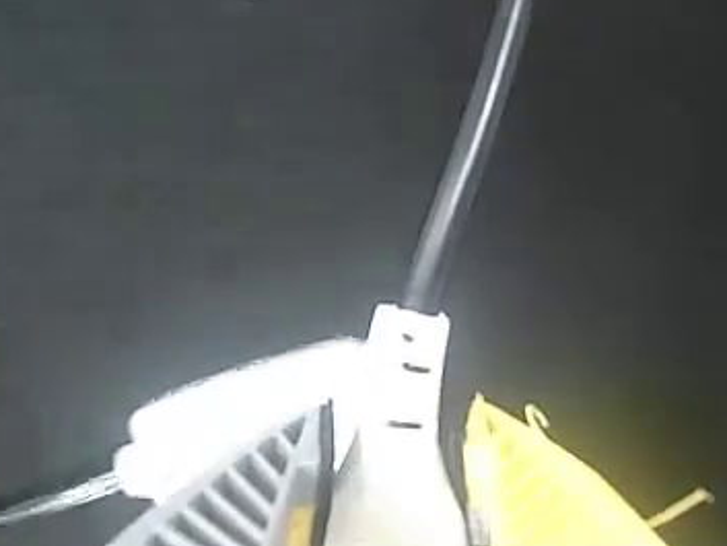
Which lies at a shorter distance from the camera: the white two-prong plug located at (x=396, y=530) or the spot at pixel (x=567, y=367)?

Should be the white two-prong plug located at (x=396, y=530).

